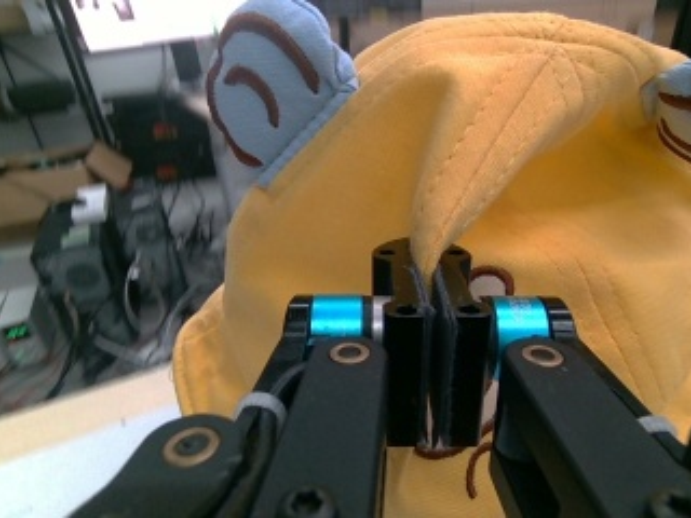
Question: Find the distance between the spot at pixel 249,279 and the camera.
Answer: around 6.6 inches

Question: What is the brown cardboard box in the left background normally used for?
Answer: Storing or shipping things

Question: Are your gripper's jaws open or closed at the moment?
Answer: Closed, with cloth between them

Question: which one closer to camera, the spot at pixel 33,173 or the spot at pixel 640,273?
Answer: the spot at pixel 640,273

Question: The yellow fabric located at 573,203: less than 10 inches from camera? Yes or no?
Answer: yes

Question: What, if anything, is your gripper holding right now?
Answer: It is pinching a fold of yellow-orange fabric with light blue patches.

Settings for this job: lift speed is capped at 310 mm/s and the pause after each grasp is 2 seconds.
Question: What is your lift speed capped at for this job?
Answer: 310 mm/s

